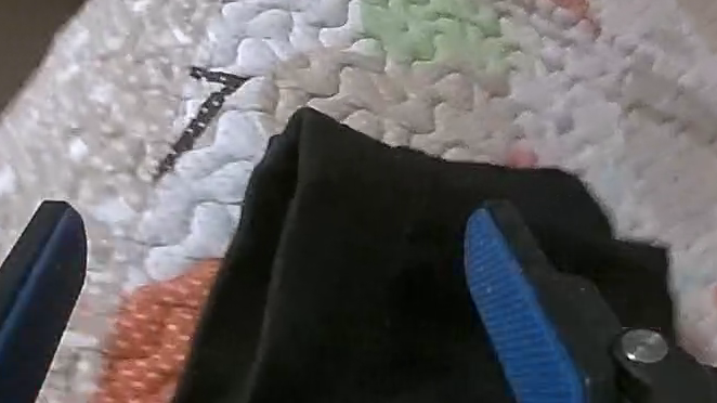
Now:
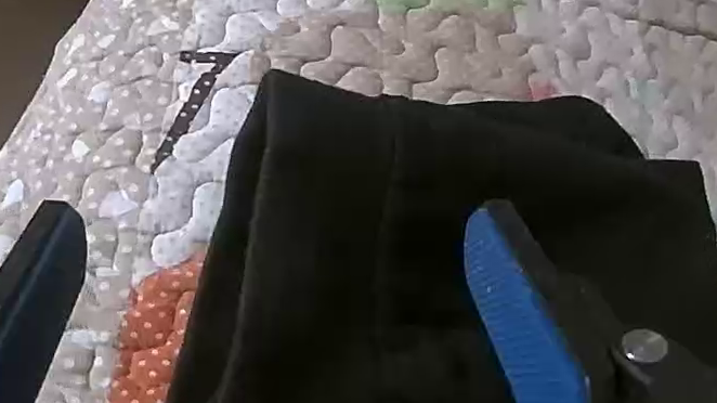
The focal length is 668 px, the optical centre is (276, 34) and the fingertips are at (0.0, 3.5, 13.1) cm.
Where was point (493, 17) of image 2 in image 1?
[490, 79]
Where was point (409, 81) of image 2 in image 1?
[409, 131]
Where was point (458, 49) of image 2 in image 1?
[456, 106]
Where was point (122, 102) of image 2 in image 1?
[128, 108]
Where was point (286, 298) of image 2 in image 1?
[298, 330]
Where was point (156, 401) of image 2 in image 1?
out of view
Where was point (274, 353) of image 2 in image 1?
[282, 383]
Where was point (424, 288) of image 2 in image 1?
[421, 333]
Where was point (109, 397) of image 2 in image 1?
[91, 402]
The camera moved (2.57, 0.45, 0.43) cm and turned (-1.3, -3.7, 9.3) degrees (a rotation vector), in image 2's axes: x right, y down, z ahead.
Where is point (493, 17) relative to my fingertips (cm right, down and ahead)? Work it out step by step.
Match in image 1: (490, 79)
Lens distortion: small
Without the rotation = (490, 79) rotated by (1.3, 3.7, -9.3) degrees = (542, 25)
Disparity in x = 542 - 493 = 49 px
Pixels from centre = 542 - 276 = 266 px
Depth = (focal length * move right - pixels from centre * move ahead) / disparity = (668 * 2.57 - 266 * 0.43) / 49 = (1716.76 - 114.38) / 49 = 1602.38 / 49 = 32.7 cm
Right of the camera ~ 11.0 cm
Down from the camera ~ -0.8 cm
Offset = (right, down, depth) - fingertips = (11.0, -0.8, 32.7) - (0.0, 3.5, 13.1) = (11.0, -4.3, 19.6) cm
Between the fingers? no
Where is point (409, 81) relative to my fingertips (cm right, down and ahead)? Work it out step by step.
Match in image 1: (409, 131)
Lens distortion: small
Without the rotation = (409, 131) rotated by (1.3, 3.7, -9.3) degrees = (467, 90)
Disparity in x = 467 - 409 = 58 px
Pixels from centre = 467 - 276 = 191 px
Depth = (focal length * move right - pixels from centre * move ahead) / disparity = (668 * 2.57 - 191 * 0.43) / 58 = (1716.76 - 82.13) / 58 = 1634.63 / 58 = 28.2 cm
Right of the camera = (x - centre x) * depth / focal length = (409 - 276) * 28.2 / 668 = 5.6 cm
Down from the camera = (y - centre y) * depth / focal length = (81 - 34) * 28.2 / 668 = 2.0 cm
Offset = (right, down, depth) - fingertips = (5.6, 2.0, 28.2) - (0.0, 3.5, 13.1) = (5.6, -1.5, 15.1) cm
Between the fingers? no
